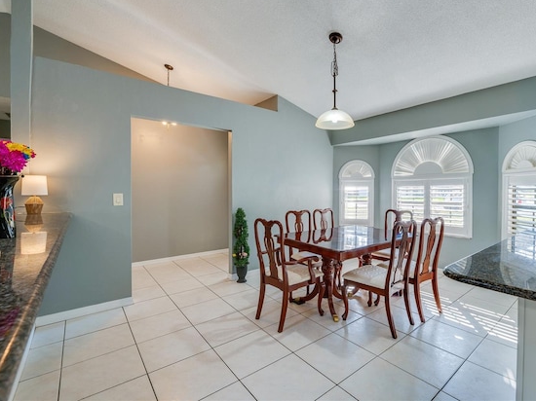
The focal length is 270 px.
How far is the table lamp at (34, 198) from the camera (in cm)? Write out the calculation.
Edge pixels: (34, 175), (34, 214)
Physical size ≈ 37.5 cm
Apparent size = 214 - 175 = 39 px
Distance from the camera = focal length * physical size / apparent size = 270 * 37.5 / 39 = 259.6 cm
